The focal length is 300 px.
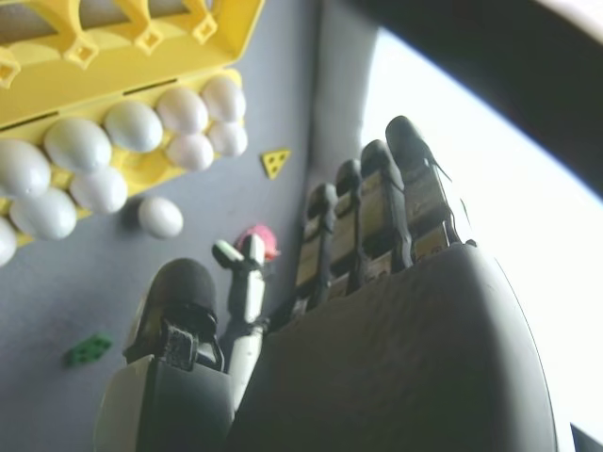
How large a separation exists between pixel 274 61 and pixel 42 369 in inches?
17.08

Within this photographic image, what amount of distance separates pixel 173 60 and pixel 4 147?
127mm

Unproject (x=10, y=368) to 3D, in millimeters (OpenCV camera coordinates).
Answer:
(-315, 138, 302)

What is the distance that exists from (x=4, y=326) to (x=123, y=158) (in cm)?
19.9

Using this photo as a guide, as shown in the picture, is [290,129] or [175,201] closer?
[175,201]

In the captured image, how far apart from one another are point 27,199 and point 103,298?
185 mm

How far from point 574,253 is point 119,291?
0.54 meters

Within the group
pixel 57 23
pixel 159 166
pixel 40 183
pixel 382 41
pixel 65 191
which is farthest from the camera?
pixel 382 41

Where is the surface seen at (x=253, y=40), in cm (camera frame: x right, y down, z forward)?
(-6.6, -19.7, 31.0)

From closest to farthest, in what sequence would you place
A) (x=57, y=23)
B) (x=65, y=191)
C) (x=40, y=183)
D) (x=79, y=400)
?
(x=57, y=23) < (x=40, y=183) < (x=65, y=191) < (x=79, y=400)

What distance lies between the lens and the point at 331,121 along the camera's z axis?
443 millimetres

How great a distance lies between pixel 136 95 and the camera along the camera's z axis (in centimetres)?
22.5

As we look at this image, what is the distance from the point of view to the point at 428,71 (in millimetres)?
334

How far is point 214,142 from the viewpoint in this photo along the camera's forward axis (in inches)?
11.59

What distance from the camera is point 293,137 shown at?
45.1 cm

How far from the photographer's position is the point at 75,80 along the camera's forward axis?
19.7 centimetres

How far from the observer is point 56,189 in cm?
21.6

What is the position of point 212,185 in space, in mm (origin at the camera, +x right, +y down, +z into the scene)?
(-132, -61, 378)

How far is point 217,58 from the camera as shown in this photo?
259mm

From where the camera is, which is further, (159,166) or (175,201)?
(175,201)

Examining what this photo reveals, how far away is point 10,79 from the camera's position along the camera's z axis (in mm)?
154

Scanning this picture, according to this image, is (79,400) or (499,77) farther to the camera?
(79,400)

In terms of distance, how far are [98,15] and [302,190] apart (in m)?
0.39
